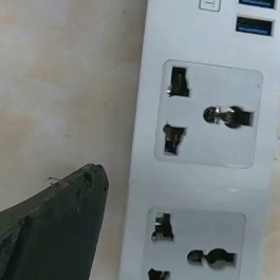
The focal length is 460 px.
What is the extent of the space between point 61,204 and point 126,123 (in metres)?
0.070

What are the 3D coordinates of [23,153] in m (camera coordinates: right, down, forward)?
(-0.043, 0.005, 0.187)

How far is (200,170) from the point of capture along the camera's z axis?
0.505 ft

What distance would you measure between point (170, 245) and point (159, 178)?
0.023 meters

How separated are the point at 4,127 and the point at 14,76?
20mm

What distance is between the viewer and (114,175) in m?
0.187

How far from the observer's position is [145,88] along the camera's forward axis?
152 mm

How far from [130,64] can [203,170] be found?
0.180 ft

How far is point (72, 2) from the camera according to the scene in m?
0.180

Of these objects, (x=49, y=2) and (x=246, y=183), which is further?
(x=49, y=2)

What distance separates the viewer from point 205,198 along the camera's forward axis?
15.5 cm

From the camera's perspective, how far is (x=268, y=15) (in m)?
0.148

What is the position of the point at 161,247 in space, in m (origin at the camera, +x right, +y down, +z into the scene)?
(0.008, 0.036, 0.158)

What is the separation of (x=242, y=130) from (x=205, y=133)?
0.50 inches

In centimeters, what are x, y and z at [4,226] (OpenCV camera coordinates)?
(-2.7, 1.8, 10.2)

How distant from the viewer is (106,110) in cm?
18.4

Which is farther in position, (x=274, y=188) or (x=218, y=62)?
(x=274, y=188)

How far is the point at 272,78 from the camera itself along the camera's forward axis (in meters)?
0.150

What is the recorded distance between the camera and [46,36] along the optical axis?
18.2 centimetres

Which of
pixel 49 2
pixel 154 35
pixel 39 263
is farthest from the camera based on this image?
pixel 49 2

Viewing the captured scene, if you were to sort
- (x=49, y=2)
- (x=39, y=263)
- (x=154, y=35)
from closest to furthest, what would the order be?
(x=39, y=263) → (x=154, y=35) → (x=49, y=2)

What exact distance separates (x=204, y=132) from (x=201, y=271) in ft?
0.157

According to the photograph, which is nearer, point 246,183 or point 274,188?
point 246,183
